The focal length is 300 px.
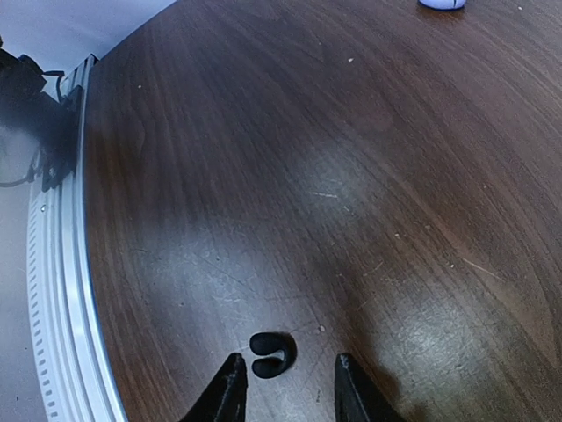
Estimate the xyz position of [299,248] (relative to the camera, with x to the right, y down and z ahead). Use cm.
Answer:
(0.8, 2.3, 17.3)

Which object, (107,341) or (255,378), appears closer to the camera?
(255,378)

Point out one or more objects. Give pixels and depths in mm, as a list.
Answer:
- small black C-shaped earbud [270, 354]: 151 mm
- wooden table [352, 176]: 179 mm

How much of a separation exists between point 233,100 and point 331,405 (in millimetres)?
233

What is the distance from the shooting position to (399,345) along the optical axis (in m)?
0.136

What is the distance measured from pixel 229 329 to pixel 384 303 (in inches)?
3.58

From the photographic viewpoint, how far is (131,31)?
1.446 ft

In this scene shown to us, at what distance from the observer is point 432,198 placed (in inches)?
6.23

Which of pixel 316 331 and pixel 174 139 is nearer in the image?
pixel 316 331

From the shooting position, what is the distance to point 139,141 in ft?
0.866

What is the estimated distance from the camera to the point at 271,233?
18.2 centimetres

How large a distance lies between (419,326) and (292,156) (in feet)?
0.430

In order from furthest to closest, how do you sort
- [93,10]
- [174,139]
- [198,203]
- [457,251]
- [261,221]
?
1. [93,10]
2. [174,139]
3. [198,203]
4. [261,221]
5. [457,251]

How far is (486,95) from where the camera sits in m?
0.168

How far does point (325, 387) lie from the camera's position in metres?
0.139

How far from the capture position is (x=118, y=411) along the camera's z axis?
167 millimetres

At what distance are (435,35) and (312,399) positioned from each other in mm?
281

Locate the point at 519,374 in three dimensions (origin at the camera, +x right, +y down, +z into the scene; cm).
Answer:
(12.4, 8.8, 10.6)
